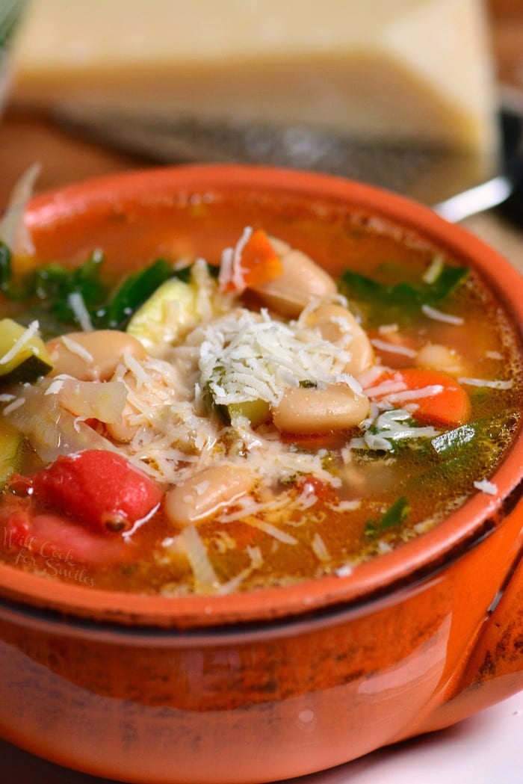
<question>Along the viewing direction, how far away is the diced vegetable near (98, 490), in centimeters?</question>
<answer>26.3 cm</answer>
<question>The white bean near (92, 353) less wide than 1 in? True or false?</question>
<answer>True</answer>
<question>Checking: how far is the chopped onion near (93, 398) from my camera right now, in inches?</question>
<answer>11.0 in</answer>
